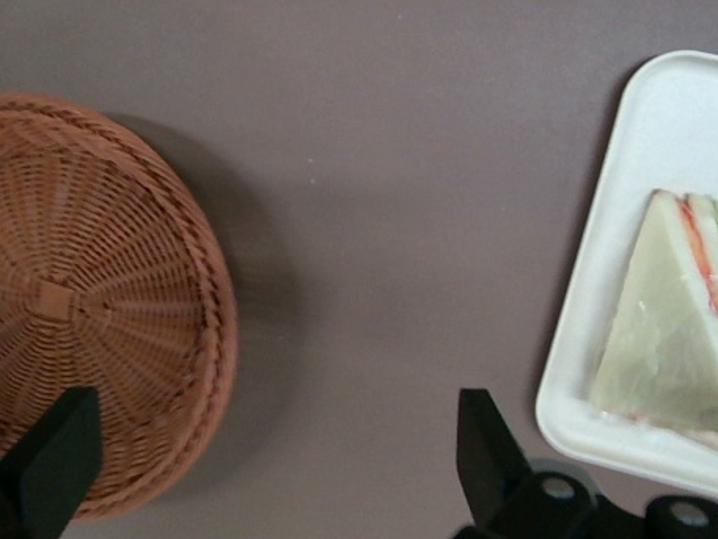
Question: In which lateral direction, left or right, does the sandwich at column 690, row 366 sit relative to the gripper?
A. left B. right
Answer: B. right

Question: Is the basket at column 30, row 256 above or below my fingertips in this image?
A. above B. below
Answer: A. above

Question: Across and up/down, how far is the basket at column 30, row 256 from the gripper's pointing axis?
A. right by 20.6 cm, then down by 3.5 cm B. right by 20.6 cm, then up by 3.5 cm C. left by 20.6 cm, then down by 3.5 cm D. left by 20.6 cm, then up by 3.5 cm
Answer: C. left by 20.6 cm, then down by 3.5 cm

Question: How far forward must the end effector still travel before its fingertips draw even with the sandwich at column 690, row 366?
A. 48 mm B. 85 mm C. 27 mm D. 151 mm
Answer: D. 151 mm

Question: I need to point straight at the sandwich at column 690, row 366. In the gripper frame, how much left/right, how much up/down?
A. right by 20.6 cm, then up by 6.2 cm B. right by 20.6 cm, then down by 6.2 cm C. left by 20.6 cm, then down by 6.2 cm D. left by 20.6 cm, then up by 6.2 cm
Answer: B. right by 20.6 cm, then down by 6.2 cm

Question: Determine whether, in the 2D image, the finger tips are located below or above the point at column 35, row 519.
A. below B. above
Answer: B. above

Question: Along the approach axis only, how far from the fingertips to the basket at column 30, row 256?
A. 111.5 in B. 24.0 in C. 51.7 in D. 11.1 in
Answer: D. 11.1 in

